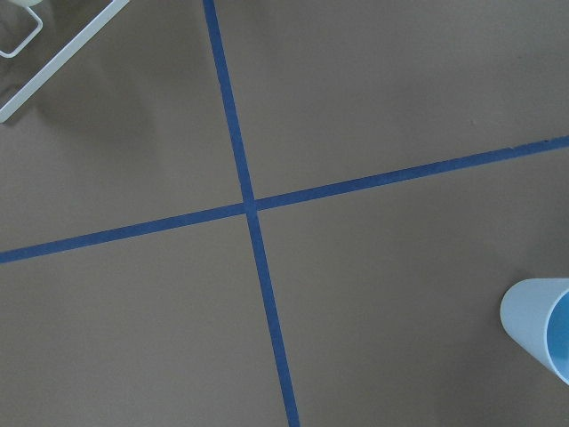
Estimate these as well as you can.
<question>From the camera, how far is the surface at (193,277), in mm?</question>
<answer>365 mm from the camera.</answer>
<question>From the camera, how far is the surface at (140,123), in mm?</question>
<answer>368 mm from the camera.</answer>
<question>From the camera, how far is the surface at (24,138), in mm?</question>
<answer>370 mm from the camera.</answer>
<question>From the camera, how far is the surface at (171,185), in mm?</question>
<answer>366 mm from the camera.</answer>
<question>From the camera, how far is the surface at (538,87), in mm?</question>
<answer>360 mm from the camera.</answer>
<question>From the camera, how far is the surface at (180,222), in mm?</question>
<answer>366 mm from the camera.</answer>
